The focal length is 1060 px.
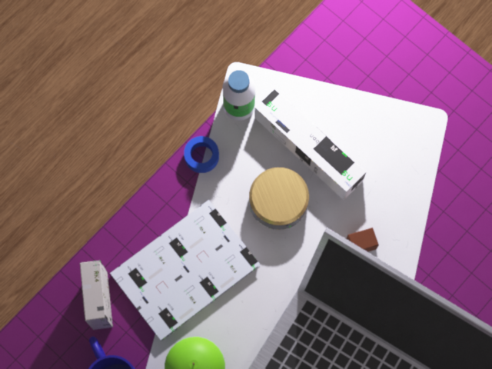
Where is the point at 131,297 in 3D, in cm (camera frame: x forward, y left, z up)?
(147.8, 15.9, -15.7)

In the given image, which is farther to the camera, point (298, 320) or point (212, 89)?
point (212, 89)

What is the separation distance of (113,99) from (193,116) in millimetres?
194

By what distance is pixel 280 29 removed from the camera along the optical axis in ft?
8.396

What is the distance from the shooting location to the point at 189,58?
2537 mm

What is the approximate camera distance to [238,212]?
1526 mm

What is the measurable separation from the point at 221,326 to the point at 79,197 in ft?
3.394

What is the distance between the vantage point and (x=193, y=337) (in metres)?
1.429

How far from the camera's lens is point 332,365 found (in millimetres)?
1451

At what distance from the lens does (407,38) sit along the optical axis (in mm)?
1605

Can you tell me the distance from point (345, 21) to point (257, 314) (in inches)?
18.44

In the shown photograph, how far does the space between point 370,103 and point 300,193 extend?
0.187 m

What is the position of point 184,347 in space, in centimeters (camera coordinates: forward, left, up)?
(140.3, 8.2, -21.5)

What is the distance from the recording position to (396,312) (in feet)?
4.516

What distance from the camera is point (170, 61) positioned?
99.78 inches

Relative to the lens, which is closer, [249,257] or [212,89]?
[249,257]

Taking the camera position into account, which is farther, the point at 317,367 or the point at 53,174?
the point at 53,174
